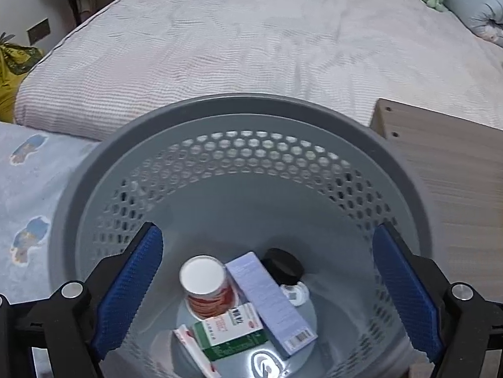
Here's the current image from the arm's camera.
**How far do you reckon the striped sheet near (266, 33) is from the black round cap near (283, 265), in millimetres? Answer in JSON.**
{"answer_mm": 485}

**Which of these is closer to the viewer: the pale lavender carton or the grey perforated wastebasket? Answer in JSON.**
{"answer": "grey perforated wastebasket"}

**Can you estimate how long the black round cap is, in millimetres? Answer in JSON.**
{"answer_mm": 60}

